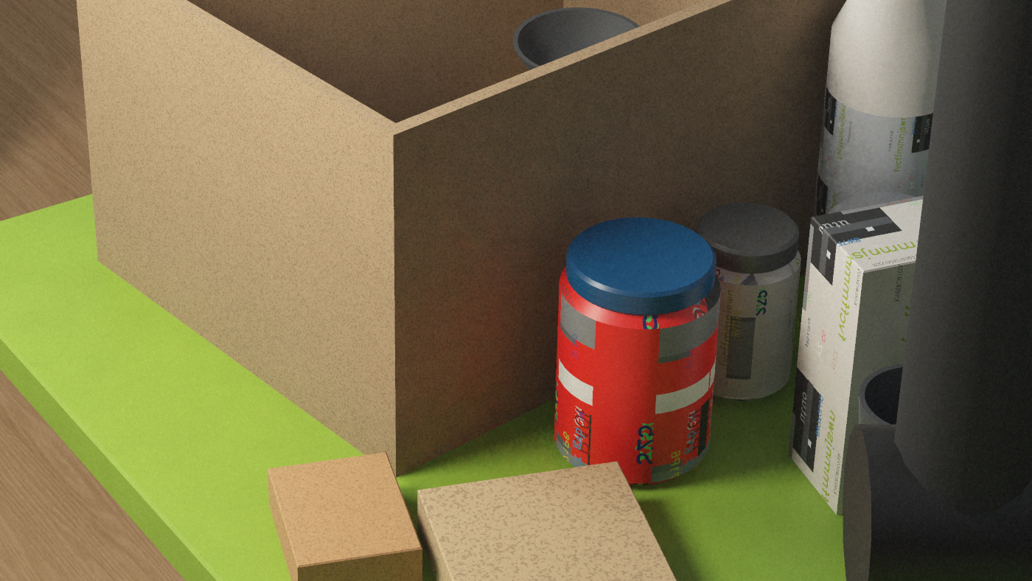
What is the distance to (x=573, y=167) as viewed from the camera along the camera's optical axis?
1.409m

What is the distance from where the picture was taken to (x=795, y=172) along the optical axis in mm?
1556

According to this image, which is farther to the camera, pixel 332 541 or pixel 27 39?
pixel 27 39

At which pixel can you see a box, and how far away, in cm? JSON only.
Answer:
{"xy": [344, 521], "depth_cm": 134.1}

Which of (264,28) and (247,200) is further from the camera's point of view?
(264,28)

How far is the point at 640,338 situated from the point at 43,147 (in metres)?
2.423

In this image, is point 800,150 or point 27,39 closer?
point 800,150

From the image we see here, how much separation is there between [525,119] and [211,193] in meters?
0.212

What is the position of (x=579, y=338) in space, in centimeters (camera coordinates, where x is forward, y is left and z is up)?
(137.5, -3.4, -2.6)

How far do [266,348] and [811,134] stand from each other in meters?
0.359

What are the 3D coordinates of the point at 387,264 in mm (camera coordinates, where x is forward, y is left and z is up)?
(1348, 69, 14)

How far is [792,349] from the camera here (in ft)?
4.881

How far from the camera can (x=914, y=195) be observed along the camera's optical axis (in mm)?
1506

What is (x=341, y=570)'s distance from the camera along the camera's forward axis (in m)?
1.318

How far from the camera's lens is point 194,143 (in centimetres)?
146.0

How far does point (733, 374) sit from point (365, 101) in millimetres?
365

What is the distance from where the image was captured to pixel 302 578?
1.314 meters

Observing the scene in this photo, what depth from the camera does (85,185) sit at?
140.16 inches
